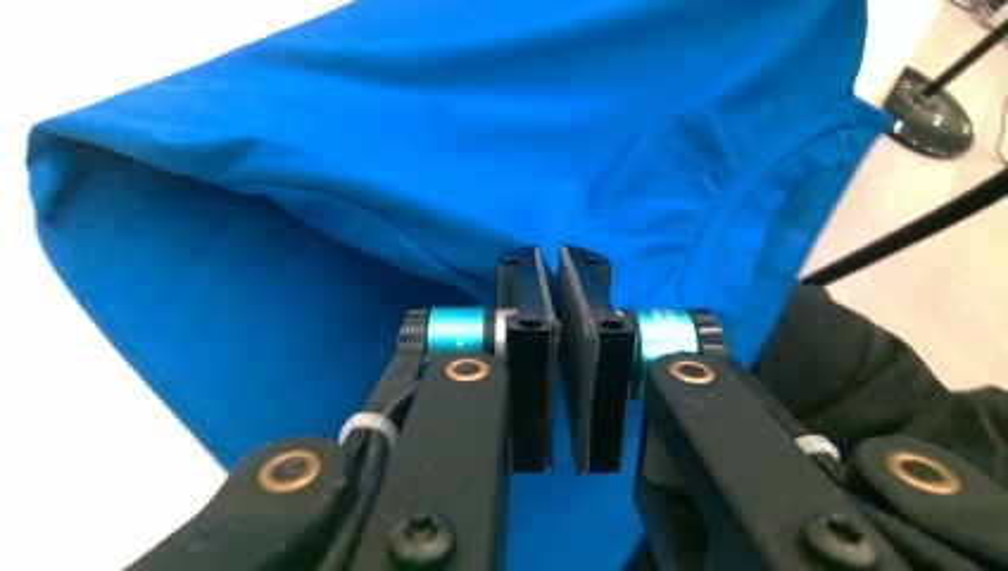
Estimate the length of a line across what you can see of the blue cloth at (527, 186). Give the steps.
Physical size ≈ 32.5 cm
Endpoints: (65, 278), (886, 116)
Apparent size = √((886 − 65)² + (278 − 116)²) = 837 px
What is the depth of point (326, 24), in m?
0.19
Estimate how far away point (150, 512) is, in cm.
13.2
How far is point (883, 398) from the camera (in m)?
0.34
